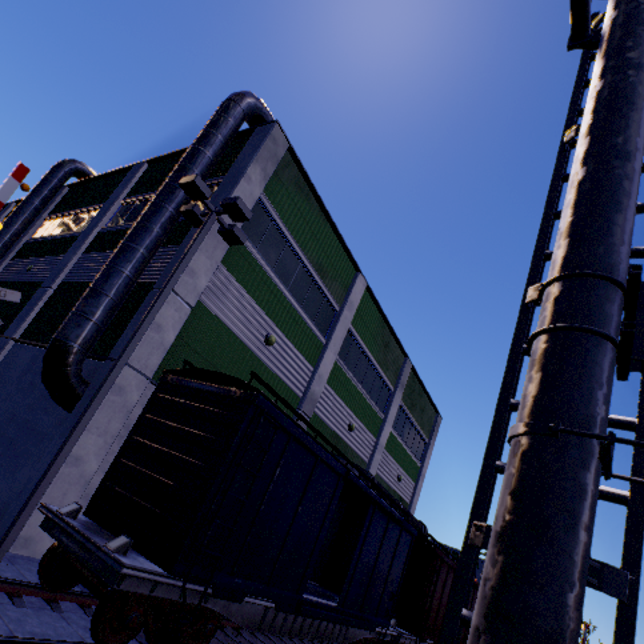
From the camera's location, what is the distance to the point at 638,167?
3.30 m

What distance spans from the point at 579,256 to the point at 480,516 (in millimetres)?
1780

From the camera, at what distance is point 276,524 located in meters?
8.78

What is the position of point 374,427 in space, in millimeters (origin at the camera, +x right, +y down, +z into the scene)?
(2822, 5923, 23873)

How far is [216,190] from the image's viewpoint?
14453mm

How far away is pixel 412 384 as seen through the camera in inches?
1106

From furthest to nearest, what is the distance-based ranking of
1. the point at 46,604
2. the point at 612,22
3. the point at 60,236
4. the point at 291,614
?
1. the point at 60,236
2. the point at 291,614
3. the point at 46,604
4. the point at 612,22

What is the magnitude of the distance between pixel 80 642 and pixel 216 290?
9.85 meters

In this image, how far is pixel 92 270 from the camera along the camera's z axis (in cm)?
1599

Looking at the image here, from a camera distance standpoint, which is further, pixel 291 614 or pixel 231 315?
pixel 231 315

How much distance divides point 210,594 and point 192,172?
11754 mm

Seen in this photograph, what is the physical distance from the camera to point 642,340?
8.47 feet

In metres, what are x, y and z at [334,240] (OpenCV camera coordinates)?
(0.45, -3.57, 19.32)

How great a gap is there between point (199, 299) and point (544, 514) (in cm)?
1221

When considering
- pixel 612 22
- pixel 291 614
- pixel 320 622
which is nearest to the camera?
pixel 612 22

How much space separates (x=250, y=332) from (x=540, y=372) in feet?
43.1

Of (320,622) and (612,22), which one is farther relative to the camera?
(320,622)

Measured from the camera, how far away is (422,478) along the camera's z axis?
3020 centimetres

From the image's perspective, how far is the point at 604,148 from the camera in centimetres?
335

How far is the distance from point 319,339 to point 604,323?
16322 millimetres

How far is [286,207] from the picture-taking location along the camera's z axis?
16.4 m

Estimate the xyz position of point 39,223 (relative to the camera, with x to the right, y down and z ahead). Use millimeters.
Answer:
(-15940, -5546, 23106)

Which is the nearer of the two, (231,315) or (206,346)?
(206,346)
